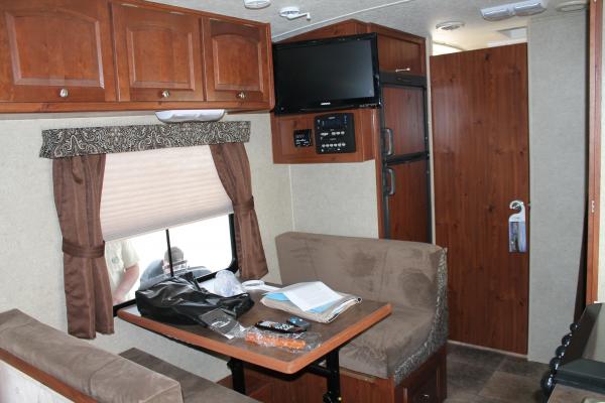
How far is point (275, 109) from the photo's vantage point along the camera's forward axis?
3471 mm

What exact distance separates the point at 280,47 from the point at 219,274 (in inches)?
57.8

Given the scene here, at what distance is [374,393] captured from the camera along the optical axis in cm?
285

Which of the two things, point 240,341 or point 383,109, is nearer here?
point 240,341

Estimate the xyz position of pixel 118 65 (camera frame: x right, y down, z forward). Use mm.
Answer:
(-808, -595, 2279)

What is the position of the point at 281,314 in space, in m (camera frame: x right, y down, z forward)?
(-0.10, 0.55, 2.52)

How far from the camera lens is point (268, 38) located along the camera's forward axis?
3.03 meters

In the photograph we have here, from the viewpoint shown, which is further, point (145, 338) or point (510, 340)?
point (510, 340)

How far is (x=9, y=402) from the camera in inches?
83.1

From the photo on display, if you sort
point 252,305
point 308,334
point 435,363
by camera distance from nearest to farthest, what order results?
point 308,334 < point 252,305 < point 435,363

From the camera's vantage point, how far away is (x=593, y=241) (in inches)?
85.0

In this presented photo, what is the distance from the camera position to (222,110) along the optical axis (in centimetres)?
289

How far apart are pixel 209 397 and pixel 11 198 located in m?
1.31

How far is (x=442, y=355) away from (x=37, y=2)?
2.90m

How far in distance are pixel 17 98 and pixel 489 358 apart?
3.49 m

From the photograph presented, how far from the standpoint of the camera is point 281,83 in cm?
337

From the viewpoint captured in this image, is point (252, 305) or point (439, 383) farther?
point (439, 383)

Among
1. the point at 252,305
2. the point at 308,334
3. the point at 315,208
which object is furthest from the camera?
the point at 315,208

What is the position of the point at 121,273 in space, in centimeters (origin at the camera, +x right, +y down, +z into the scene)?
(-105, 42, 300)

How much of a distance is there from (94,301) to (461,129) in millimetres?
2804

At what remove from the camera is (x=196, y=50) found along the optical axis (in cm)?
261

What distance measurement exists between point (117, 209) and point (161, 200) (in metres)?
0.29

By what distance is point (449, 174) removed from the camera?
4027 mm
